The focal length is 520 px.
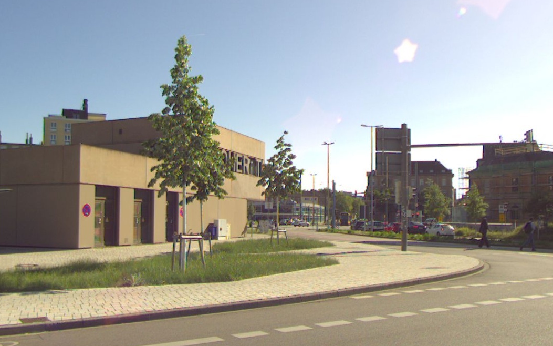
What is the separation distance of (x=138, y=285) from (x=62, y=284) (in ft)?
5.65

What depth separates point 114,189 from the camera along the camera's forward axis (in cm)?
2529

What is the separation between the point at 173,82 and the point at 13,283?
6.29 meters

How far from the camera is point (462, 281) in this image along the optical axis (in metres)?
11.7

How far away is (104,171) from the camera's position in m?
24.4

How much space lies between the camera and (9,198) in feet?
78.9

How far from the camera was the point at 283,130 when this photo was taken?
26912 millimetres

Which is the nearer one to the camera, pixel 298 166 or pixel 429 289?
pixel 429 289

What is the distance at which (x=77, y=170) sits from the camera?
22698mm

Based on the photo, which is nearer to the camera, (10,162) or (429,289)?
(429,289)

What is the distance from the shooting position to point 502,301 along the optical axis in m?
8.97

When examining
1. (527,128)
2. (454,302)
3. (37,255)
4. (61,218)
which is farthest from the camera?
(527,128)

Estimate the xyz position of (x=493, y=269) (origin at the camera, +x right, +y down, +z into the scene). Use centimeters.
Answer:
(611, 262, 1489)

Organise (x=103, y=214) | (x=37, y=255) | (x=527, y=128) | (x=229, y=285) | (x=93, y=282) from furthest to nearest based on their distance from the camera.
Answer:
(x=527, y=128) → (x=103, y=214) → (x=37, y=255) → (x=93, y=282) → (x=229, y=285)

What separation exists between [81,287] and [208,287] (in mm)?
2607

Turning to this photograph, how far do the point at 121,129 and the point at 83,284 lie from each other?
23576 mm

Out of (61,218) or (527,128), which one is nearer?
(61,218)

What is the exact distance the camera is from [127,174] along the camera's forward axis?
2617 centimetres

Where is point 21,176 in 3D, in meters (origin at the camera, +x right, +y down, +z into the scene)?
(-12.11, 0.18, 23.87)

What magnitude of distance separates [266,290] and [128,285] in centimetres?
314

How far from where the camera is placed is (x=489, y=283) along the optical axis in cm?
1139

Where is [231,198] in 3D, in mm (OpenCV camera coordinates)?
(-3305, 1802, 37590)

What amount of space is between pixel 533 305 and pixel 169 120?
371 inches
